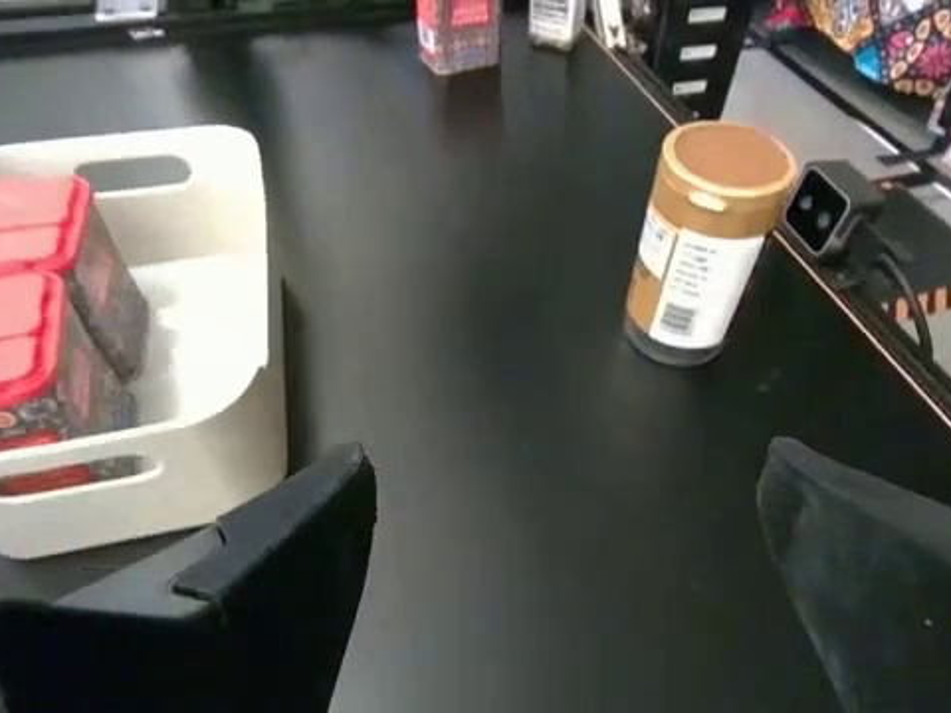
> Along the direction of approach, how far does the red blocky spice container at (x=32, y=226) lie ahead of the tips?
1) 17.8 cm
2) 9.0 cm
1
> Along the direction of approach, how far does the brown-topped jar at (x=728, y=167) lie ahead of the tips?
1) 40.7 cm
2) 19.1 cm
2
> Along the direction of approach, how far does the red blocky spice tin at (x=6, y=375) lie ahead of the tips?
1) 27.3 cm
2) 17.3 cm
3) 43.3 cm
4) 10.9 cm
4
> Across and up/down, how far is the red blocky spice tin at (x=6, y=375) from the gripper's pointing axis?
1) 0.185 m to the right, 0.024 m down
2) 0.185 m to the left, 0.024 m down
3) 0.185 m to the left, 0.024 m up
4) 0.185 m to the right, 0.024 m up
2
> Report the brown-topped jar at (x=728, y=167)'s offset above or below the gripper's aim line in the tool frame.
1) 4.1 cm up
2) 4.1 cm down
1
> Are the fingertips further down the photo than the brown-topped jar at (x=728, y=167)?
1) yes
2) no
1
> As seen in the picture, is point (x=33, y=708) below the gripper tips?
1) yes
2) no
1
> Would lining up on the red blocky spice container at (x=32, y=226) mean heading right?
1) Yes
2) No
2
